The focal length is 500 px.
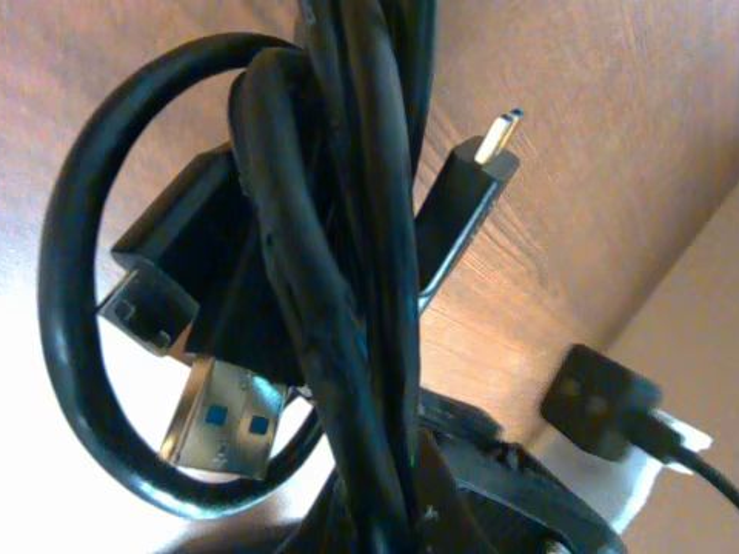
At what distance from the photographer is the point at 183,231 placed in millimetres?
112

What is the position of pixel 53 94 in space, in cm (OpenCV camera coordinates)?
(-10.4, -6.0, 17.1)

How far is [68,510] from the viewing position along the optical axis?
0.274 meters

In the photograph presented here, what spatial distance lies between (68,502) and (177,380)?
0.281ft

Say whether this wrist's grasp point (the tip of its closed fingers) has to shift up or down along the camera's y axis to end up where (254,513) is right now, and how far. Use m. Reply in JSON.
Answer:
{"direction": "down", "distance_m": 0.149}

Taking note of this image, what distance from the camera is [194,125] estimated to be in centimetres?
20.4

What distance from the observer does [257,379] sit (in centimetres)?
11.4

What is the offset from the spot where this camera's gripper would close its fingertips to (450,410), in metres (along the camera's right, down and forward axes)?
(0.032, 0.027, 0.133)

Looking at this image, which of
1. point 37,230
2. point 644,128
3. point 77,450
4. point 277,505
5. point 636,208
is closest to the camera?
point 37,230

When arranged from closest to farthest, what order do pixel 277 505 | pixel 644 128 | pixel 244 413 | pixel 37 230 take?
pixel 244 413 < pixel 37 230 < pixel 277 505 < pixel 644 128

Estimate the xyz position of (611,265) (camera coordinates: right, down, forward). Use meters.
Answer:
(0.301, -0.014, 0.600)

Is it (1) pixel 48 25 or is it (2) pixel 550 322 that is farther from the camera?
(2) pixel 550 322

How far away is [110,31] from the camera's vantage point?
0.560 ft

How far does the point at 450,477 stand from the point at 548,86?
32.2 centimetres

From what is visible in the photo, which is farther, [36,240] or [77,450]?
[77,450]

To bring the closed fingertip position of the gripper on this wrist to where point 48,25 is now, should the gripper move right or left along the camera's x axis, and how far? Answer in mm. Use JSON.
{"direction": "left", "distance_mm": 105}

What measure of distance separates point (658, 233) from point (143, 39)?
66.3cm

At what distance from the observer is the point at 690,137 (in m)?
0.540

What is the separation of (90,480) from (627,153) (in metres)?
0.491

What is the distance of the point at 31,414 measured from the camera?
230mm

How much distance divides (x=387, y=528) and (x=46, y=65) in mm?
178

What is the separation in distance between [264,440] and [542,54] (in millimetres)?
296

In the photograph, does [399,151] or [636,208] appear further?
[636,208]

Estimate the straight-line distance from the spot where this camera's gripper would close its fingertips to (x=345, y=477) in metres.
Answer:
0.030

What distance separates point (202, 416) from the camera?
107 millimetres

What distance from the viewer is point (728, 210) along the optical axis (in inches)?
30.60

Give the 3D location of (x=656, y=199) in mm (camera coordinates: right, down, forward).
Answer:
(344, -93, 575)
